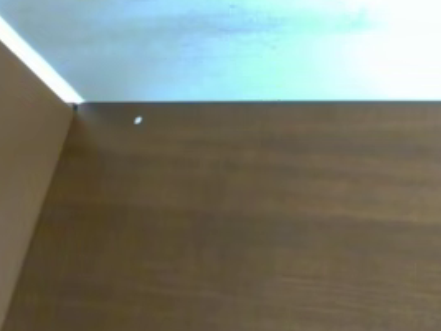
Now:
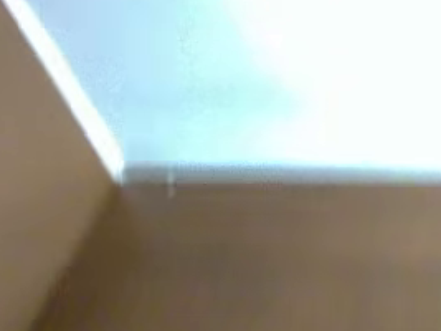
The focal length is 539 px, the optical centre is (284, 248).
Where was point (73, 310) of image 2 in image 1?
[53, 276]
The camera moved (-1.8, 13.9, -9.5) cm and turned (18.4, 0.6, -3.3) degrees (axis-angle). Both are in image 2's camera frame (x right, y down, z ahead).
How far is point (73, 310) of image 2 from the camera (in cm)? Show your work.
In image 1: (53, 276)
Lens distortion: small
With the camera's turn undone = (53, 276) rotated by (-18.4, -0.6, 3.3) degrees = (24, 444)
Disparity in y = 444 - 310 = 134 px
Pixels from centre = 444 - 248 = 196 px
Depth = (focal length * move down - pixels from centre * move ahead) / disparity = (539 * 13.9 - 196 * (-9.5)) / 134 = (7492.1 - (-1862)) / 134 = 9354.1 / 134 = 69.8 cm
